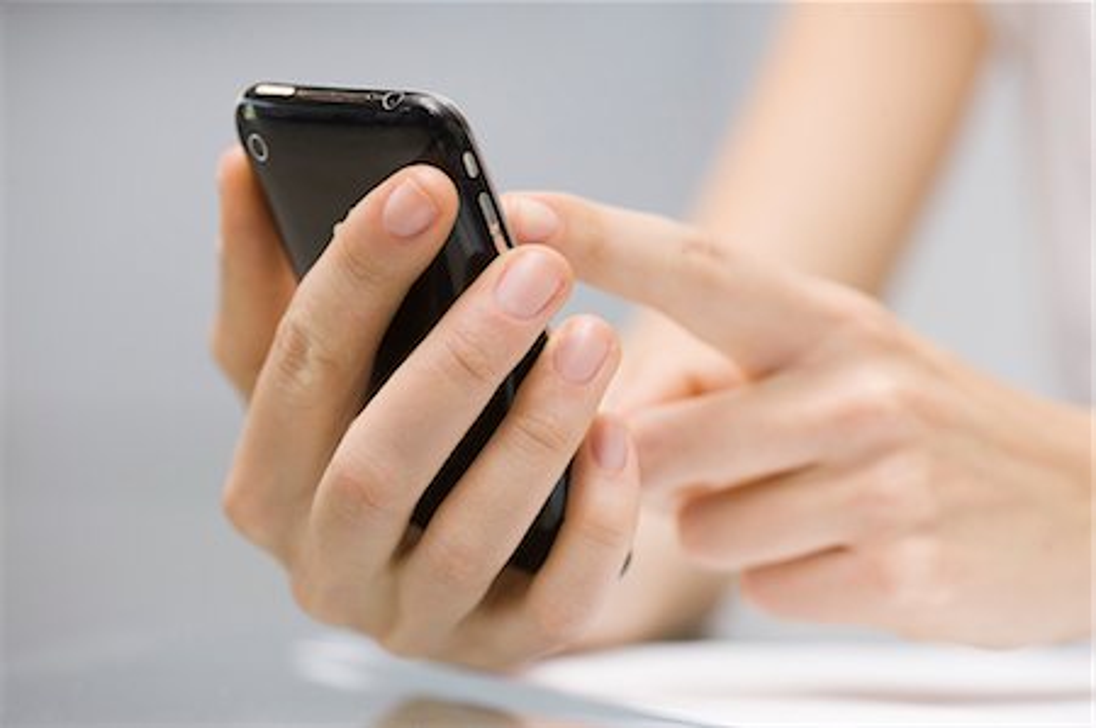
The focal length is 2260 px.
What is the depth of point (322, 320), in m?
0.493
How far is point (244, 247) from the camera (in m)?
0.554
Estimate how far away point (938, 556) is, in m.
0.576
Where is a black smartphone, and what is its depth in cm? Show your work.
Position in the image: (354, 161)
Edge pixels: (315, 88), (549, 546)
Size in the image = √((549 − 315)² + (546 − 88)²) = 514 px
Actual size ≈ 11.0 cm
Distance from the camera = focal length × actual size ÷ size in the image = 2260 × 11.0 ÷ 514 = 48.4 cm
